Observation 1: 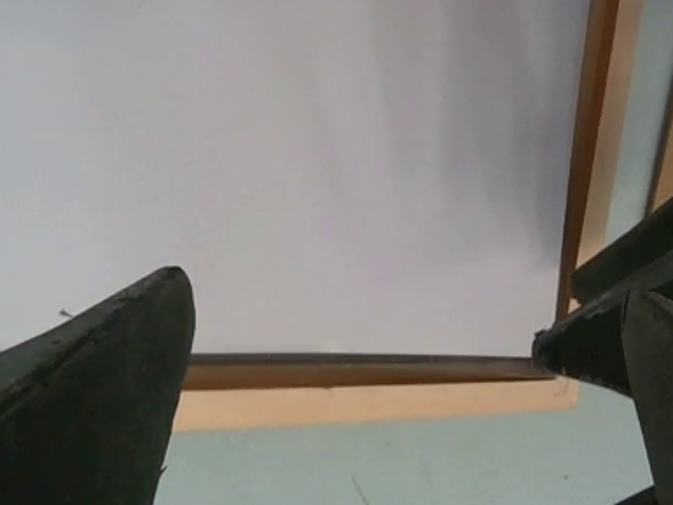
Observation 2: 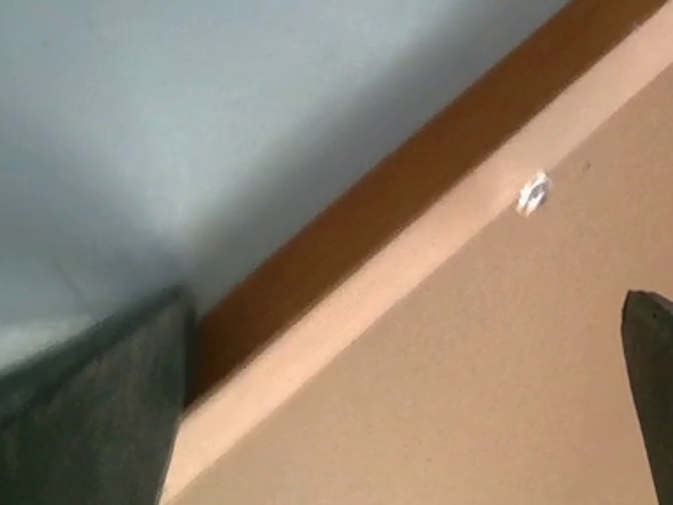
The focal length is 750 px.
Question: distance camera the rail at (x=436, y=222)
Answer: roughly 14.9 centimeters

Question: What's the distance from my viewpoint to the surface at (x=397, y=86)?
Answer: roughly 14.5 centimeters

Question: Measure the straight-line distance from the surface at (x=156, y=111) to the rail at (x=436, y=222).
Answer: roughly 5.7 centimeters

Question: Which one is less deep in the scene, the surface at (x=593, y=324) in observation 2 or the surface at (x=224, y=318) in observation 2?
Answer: the surface at (x=224, y=318) in observation 2

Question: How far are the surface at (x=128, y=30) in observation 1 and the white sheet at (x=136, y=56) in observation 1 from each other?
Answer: roughly 0.9 centimeters

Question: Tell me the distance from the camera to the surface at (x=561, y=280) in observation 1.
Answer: roughly 34.8 centimeters

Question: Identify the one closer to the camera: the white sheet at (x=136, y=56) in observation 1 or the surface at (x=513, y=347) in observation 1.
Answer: the white sheet at (x=136, y=56) in observation 1

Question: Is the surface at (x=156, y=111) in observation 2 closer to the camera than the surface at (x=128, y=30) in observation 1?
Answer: yes

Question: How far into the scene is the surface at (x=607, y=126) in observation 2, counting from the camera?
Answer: roughly 16.6 centimeters

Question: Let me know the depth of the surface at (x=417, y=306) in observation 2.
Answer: roughly 17.0 centimeters

